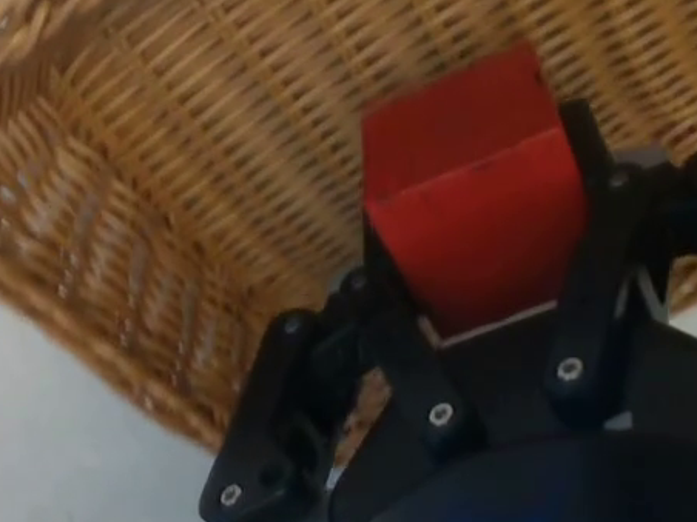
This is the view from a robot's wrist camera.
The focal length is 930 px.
Relative to the camera, is the spot at pixel (145, 387) farther off than the spot at pixel (54, 455)? (Y/N)
=> N
depth from camera for the spot at pixel (173, 147)
=> 0.311 m
What distance separates the spot at pixel (168, 378) from the camera?
=> 0.314 m
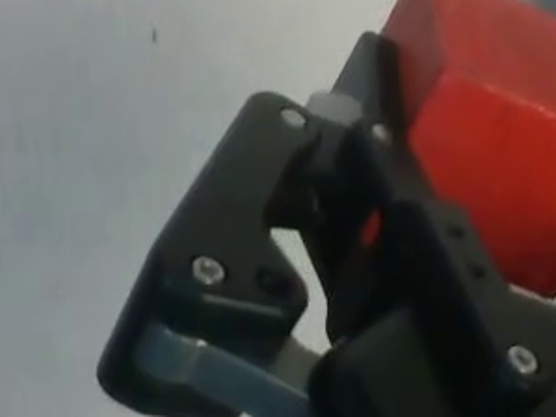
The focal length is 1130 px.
Relative to the camera, is the cube @ (527, 174) farther off than the spot at pixel (41, 388)? (Y/N)
=> N
depth from camera for the spot at pixel (291, 45)
=> 0.435 m
What distance separates the spot at pixel (367, 23) from the camera?
=> 0.435 m
